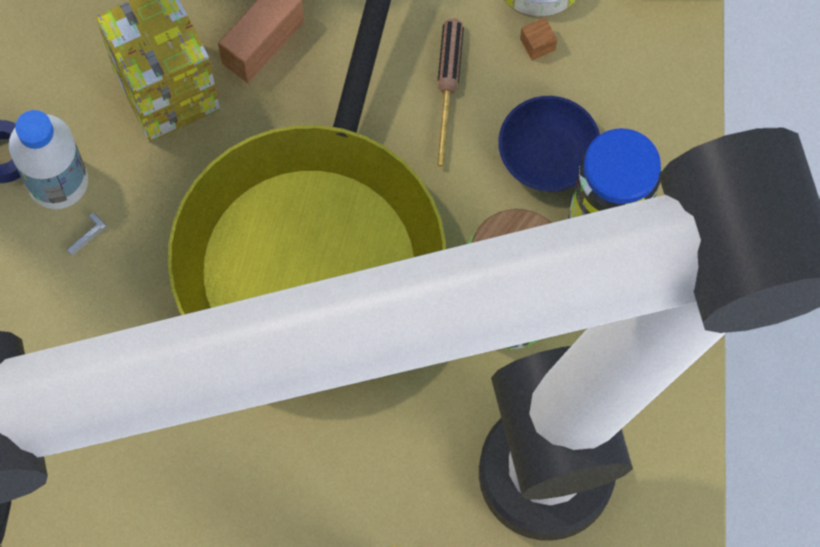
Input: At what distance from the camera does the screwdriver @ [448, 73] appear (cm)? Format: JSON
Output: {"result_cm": 182}
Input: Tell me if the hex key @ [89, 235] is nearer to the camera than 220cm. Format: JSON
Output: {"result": true}
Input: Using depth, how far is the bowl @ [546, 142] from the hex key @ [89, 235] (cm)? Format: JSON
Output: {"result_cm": 42}
